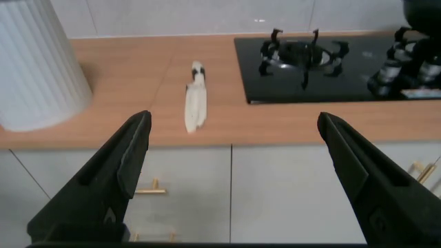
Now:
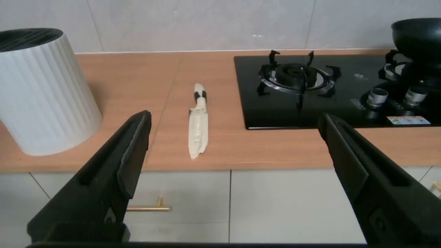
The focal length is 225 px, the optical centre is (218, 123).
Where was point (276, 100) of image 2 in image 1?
[279, 79]
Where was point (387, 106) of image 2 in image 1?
[400, 80]
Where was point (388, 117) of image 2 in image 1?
[402, 90]
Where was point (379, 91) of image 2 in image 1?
[392, 63]
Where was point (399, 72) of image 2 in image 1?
[410, 50]
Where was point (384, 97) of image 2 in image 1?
[397, 70]
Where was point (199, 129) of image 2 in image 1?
[197, 103]
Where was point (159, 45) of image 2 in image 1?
[156, 29]
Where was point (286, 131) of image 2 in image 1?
[291, 106]
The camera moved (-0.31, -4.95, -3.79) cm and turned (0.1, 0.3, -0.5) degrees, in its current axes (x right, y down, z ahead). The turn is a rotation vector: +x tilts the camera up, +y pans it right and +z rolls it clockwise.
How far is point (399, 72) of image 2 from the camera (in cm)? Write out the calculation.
Match in image 1: (410, 50)
Lens distortion: small
With the camera's turn undone = (410, 50) rotated by (-0.1, -0.3, 0.5) degrees = (408, 52)
Shift in y = 52 - 72 = -20 px
Pixels from centre = 52 - 123 = -71 px
Depth = (focal length * move down - pixels from centre * move ahead) / shift = (225 * (-4.95) - (-71) * (-3.79)) / (-20) = (-1113.75 - 269.09) / (-20) = -1382.84 / (-20) = 69.1 cm
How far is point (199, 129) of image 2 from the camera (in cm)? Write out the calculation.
Match in image 1: (197, 103)
Lens distortion: small
With the camera's turn undone = (197, 103) rotated by (-0.1, -0.3, 0.5) degrees = (196, 103)
Shift in y = 103 - 129 = -26 px
Pixels from centre = 103 - 123 = -20 px
Depth = (focal length * move down - pixels from centre * move ahead) / shift = (225 * (-4.95) - (-20) * (-3.79)) / (-26) = (-1113.75 - 75.8) / (-26) = -1189.55 / (-26) = 45.8 cm
